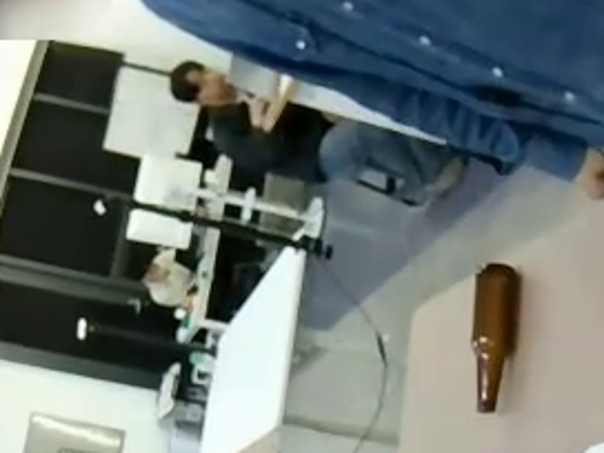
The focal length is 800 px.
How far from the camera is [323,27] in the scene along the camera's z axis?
32.06 inches

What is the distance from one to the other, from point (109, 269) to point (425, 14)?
5.61m

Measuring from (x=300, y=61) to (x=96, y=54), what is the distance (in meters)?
6.44

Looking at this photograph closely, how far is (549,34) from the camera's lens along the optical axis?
2.437ft

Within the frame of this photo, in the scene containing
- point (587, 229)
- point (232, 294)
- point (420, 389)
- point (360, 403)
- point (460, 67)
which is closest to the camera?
point (460, 67)

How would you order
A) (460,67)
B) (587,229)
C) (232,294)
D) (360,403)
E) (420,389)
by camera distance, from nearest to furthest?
1. (460,67)
2. (587,229)
3. (420,389)
4. (360,403)
5. (232,294)

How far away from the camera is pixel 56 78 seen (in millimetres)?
6696

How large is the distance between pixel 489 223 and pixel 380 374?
0.78m

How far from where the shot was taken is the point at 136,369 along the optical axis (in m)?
5.82

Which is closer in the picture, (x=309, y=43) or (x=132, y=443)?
(x=309, y=43)

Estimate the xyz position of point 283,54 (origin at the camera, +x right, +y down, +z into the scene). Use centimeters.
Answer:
(-2.0, -18.9, 87.8)

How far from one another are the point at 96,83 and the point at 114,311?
2.08 metres

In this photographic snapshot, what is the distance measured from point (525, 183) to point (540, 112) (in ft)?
6.64

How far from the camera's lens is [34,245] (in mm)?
6044

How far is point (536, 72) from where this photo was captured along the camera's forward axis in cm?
77.8

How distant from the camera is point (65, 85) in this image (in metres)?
6.69

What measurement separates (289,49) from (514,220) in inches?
84.31

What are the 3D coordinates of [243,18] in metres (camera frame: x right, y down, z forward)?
(-0.059, -0.217, 0.825)

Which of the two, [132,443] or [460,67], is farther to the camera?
[132,443]

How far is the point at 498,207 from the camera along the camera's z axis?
299.7 cm

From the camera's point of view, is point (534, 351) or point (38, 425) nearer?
point (534, 351)

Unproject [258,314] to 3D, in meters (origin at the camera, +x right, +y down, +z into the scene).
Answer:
(-0.131, 0.264, 2.447)

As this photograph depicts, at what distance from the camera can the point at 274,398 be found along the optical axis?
210.4 cm
